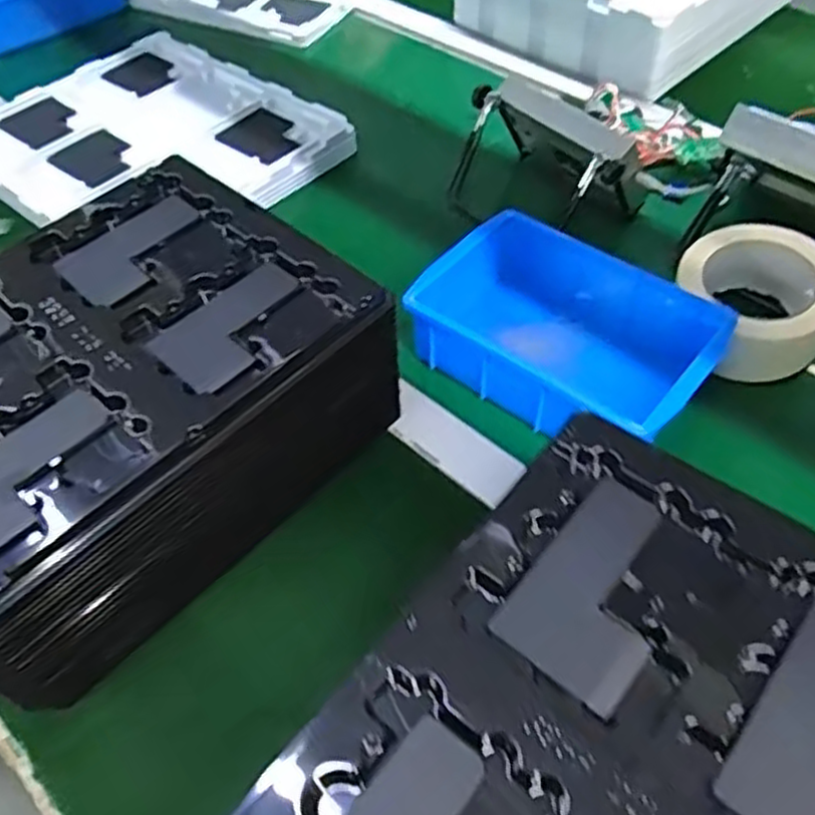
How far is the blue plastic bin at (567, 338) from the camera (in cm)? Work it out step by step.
Opposite edges: (421, 273), (692, 397)
Actual span ~ 21.9 cm
Apparent span = sqrt((692 - 421)**2 + (397 - 273)**2) = 298 px
Focal length ~ 740 px
Depth = focal length * actual span / apparent span = 740 * 21.9 / 298 = 54.4 cm
